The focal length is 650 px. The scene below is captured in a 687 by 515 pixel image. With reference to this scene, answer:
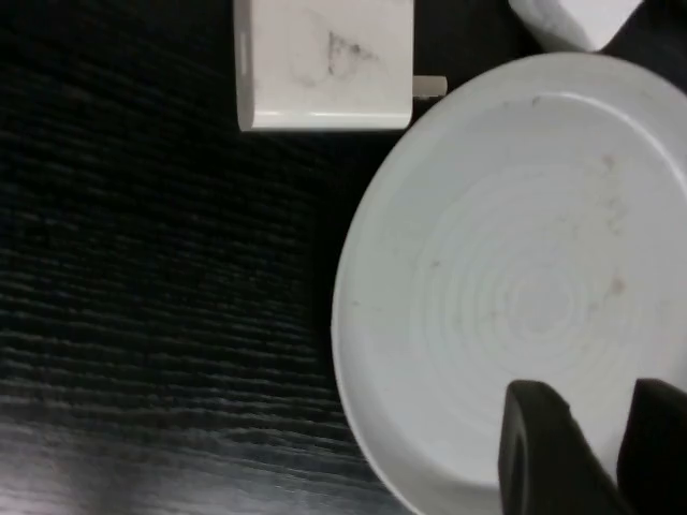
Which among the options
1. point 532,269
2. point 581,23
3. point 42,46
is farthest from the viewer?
point 532,269

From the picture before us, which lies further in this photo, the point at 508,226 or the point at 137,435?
the point at 508,226

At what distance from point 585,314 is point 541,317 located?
2.1cm

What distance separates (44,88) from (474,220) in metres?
0.159

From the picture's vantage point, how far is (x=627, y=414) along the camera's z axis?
0.940 feet

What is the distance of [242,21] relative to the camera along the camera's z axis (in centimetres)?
21.1

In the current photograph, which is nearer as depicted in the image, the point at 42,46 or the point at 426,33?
the point at 42,46

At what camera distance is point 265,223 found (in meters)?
0.230

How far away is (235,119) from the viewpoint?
0.739ft

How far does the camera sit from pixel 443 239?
9.92 inches

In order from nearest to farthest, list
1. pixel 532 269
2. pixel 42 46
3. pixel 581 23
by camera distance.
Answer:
pixel 42 46 < pixel 581 23 < pixel 532 269

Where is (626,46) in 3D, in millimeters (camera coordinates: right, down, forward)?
(121, -93, 277)

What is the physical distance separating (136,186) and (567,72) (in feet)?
0.542

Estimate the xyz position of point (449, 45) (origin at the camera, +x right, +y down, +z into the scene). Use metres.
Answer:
(0.042, -0.084, 0.249)

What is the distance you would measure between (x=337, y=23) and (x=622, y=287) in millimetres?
165

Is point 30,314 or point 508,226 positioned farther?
point 508,226

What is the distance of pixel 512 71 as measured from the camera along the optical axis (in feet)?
0.794

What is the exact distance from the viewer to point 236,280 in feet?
0.749

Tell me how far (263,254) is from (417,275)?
60 millimetres

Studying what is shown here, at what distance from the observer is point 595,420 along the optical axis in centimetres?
28.2

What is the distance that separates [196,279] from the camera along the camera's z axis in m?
0.224

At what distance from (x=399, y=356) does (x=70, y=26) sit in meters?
0.161

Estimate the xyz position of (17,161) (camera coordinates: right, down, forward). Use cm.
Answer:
(-10.1, -3.3, 20.4)
